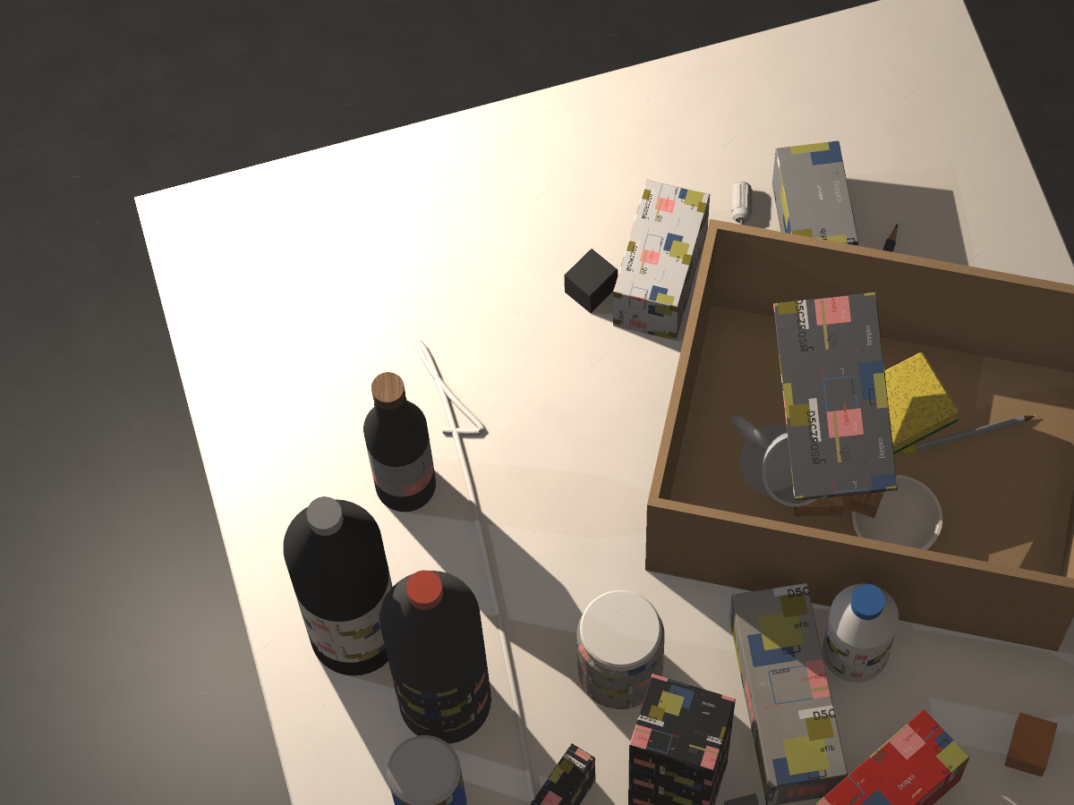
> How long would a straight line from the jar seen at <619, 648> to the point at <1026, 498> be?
Close to 0.46 meters.
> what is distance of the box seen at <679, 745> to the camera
It's roughly 2.37 meters from the lens.
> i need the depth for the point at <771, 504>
Roughly 2.67 meters from the viewpoint.
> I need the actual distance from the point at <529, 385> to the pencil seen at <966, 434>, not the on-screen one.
Around 0.43 meters.
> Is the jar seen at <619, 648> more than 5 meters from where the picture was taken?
no
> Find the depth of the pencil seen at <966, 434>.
It's about 2.69 meters away.
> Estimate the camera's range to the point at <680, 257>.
That's 2.70 meters.
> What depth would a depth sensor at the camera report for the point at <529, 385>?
Roughly 2.73 meters from the viewpoint.
